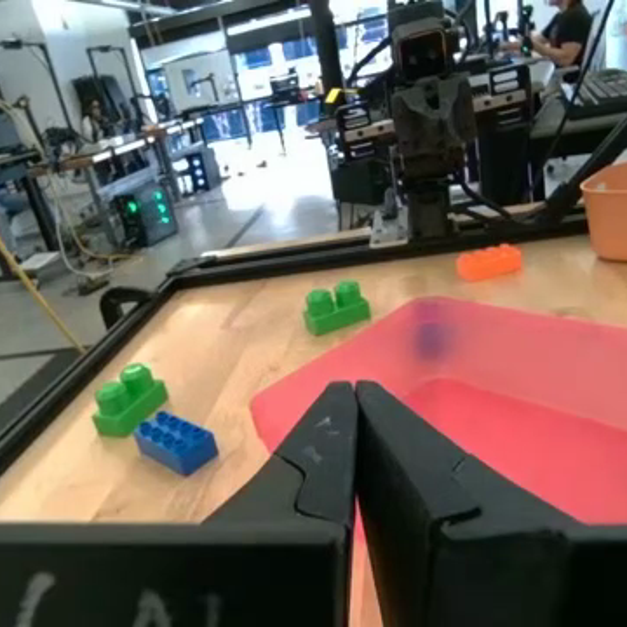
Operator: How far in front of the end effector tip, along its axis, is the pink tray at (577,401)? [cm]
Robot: 23.5
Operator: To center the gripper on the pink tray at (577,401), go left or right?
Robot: right
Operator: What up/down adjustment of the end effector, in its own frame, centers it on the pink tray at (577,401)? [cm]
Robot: 12.3 down
